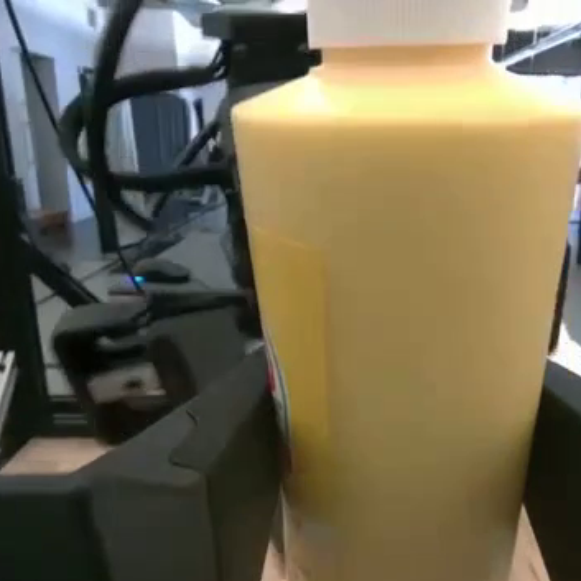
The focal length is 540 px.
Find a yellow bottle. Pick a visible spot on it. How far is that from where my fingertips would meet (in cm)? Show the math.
Where the fingertips would meet: pixel (404, 391), depth: about 10.9 cm
Yellow bottle: pixel (410, 150), depth: about 5.9 cm
Ahead = object depth - fingertip depth = 5.9 - 10.9 = -5.0 cm
Right of the fingertips: about -0.4 cm
Down from the fingertips: about -3.5 cm
Distance = sqrt(ahead^2 + right^2 + down^2) = sqrt((-5.0)^2 + (-0.4)^2 + (-3.5)^2) = 6.1 cm
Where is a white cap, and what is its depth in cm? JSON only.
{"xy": [402, 30], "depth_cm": 6.0}
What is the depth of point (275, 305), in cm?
7.5
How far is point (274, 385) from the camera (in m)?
0.083
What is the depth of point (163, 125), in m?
5.116
